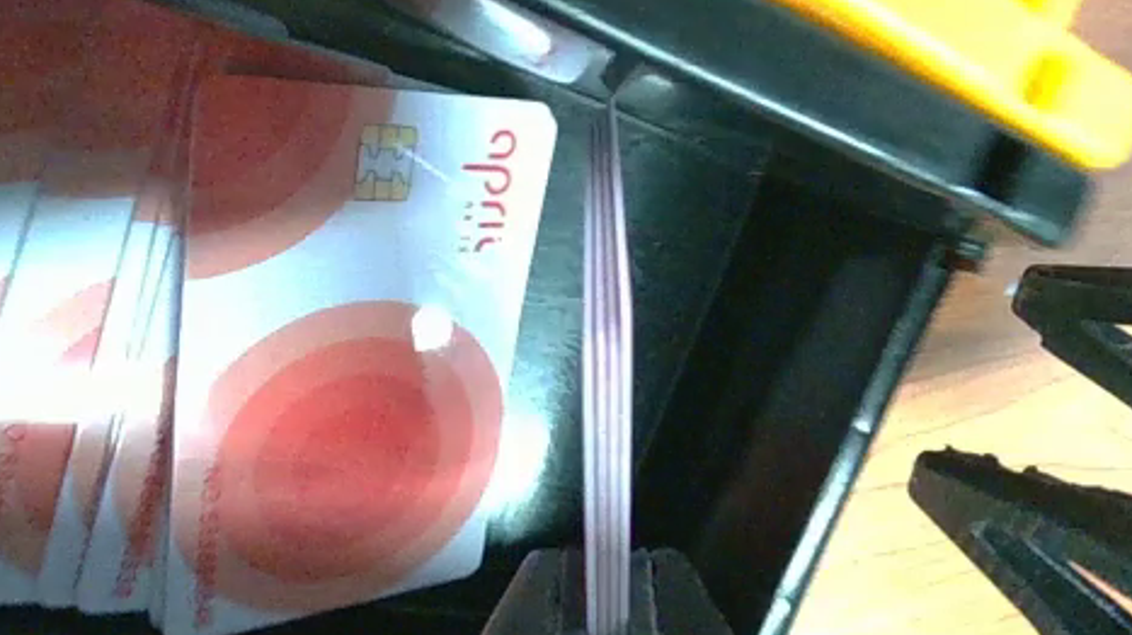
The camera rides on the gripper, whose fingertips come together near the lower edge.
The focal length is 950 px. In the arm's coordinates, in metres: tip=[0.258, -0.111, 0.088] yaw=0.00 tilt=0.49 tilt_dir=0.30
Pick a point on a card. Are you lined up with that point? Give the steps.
Card: pixel (362, 221)
Spot straight below the gripper: (420, 384)
Error right in the picture ≈ -0.007 m
Error up in the picture ≈ 0.027 m
Picture right, in the arm's axes = (cos(yaw), sin(yaw)) = (cos(0.00), sin(0.00)) = (1.000, 0.000)
Picture up, in the arm's axes = (-sin(yaw), cos(yaw)) = (0.000, 1.000)
Move = error right × picture right + error up × picture up = -0.007 × (1.000, 0.000) + 0.027 × (0.000, 1.000) = (-0.007, 0.027) m
New position = tip + move = (0.258, -0.111) + (-0.007, 0.027) = (0.251, -0.084) m
Distance to move = √((-0.007)² + 0.027²) = 0.028 m
Lined up (within 0.02 m)? 0.028 ≥ 0.02, so no
